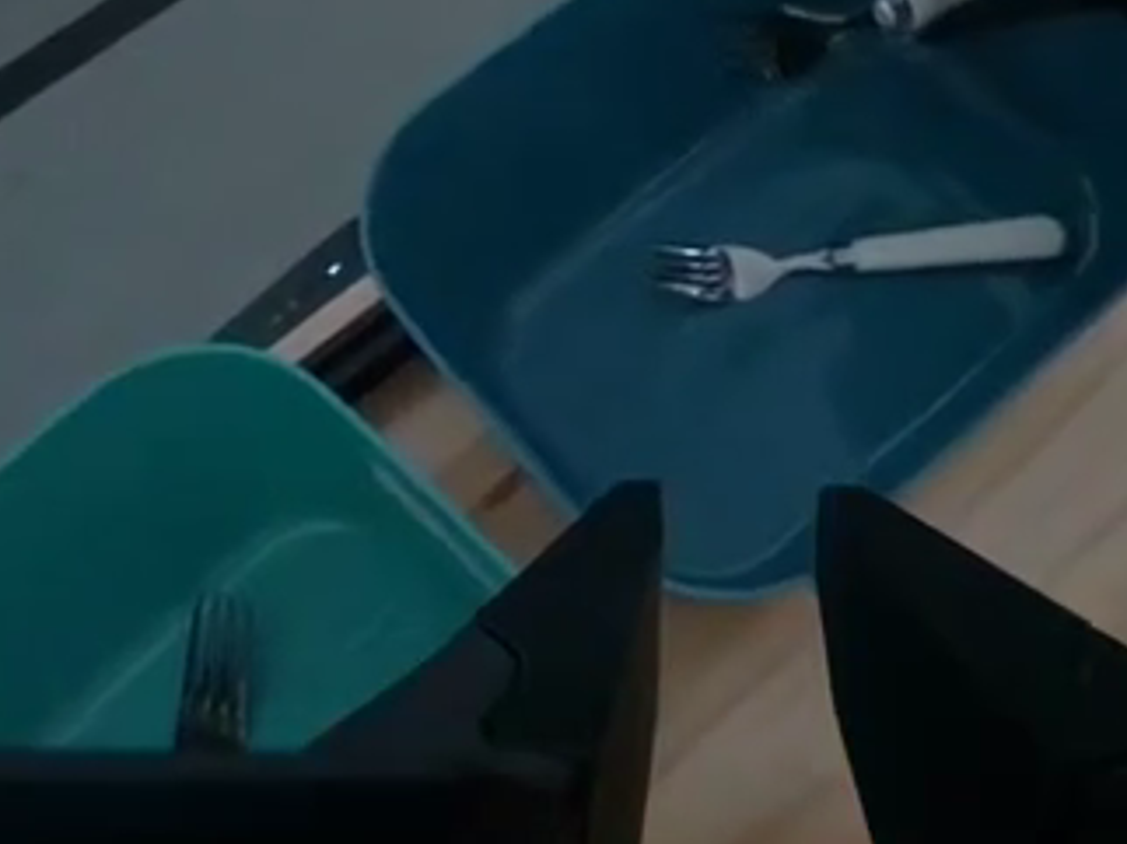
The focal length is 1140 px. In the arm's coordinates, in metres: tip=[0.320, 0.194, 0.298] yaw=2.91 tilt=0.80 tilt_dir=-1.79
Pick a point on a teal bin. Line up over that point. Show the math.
Teal bin: pixel (211, 481)
Going straight down, the gripper lands at: (702, 799)
Error right in the picture ~ -0.161 m
Error up in the picture ~ 0.094 m
Picture right, in the arm's axes = (cos(yaw), sin(yaw)) = (cos(2.91), sin(2.91)) = (-0.973, 0.230)
Picture up, in the arm's axes = (-sin(yaw), cos(yaw)) = (-0.230, -0.973)
Move = error right * picture right + error up * picture up = -0.161 * (-0.973, 0.230) + 0.094 * (-0.230, -0.973) = (0.135, -0.128) m
Goal = tip + move = (0.320, 0.194) + (0.135, -0.128) = (0.455, 0.066) m
Length of the move = sqrt(0.135**2 + (-0.128)**2) = 0.186 m
Lined up already (within 0.02 m)? 0.186 >= 0.02, so no
